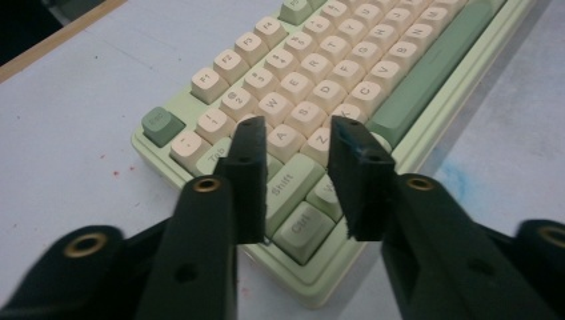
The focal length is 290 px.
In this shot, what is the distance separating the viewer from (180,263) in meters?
0.06

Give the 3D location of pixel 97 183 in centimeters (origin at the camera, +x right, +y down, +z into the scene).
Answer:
(-12.7, 1.6, 19.7)

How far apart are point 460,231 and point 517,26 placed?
19.8cm

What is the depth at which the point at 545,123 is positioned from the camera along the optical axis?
15.3 centimetres

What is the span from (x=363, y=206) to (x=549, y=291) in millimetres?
41

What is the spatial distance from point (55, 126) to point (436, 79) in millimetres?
289

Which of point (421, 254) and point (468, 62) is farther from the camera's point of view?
point (468, 62)

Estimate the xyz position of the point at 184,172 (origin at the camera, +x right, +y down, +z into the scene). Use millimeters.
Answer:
(-51, 6, 151)

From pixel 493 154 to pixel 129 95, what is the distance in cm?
26.4

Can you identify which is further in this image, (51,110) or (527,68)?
(51,110)

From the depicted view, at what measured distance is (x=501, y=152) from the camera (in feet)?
0.49

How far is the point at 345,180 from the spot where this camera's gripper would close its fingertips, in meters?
0.02

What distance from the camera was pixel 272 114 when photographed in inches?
6.14

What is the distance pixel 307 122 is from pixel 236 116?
0.04 m

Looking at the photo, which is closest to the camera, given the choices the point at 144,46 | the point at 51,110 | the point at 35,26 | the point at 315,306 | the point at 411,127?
the point at 315,306

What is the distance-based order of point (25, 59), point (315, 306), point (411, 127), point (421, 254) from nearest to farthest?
point (421, 254)
point (315, 306)
point (411, 127)
point (25, 59)

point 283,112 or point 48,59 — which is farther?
point 48,59

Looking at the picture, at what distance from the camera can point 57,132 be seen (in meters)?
0.24

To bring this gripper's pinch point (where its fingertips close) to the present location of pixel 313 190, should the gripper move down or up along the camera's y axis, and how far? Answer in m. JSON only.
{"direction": "down", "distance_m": 0.018}

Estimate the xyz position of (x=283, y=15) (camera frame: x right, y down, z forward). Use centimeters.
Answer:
(0.0, -10.2, 20.3)

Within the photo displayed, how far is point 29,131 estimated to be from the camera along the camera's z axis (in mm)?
246

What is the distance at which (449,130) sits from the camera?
0.16m

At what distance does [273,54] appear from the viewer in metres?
0.18

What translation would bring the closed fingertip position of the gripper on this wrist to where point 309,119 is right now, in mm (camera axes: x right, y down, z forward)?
(9, -17, 41)

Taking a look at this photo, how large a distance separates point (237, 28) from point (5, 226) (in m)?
0.23

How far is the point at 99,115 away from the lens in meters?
0.24

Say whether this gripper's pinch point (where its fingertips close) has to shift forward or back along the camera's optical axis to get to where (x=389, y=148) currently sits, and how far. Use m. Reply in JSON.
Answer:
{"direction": "forward", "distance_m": 0.031}
